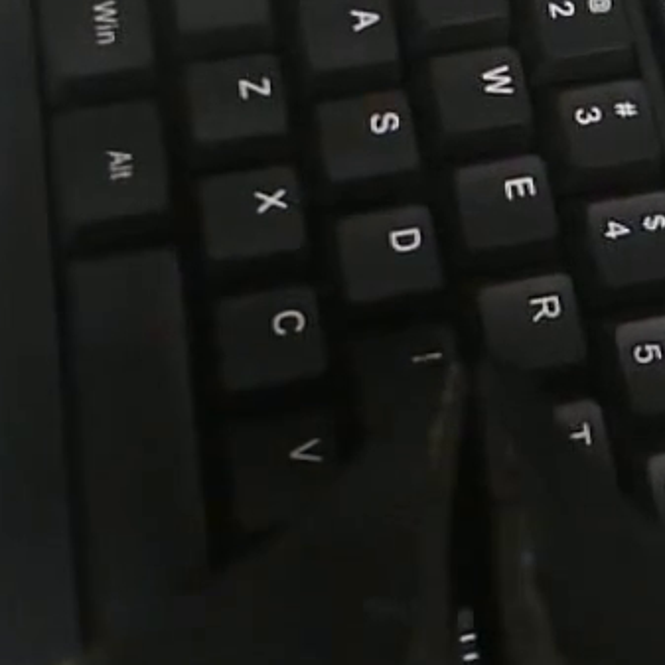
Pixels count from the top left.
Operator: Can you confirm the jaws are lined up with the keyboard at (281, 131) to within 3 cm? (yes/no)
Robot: No.
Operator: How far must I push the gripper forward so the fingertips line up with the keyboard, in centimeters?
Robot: 4.3
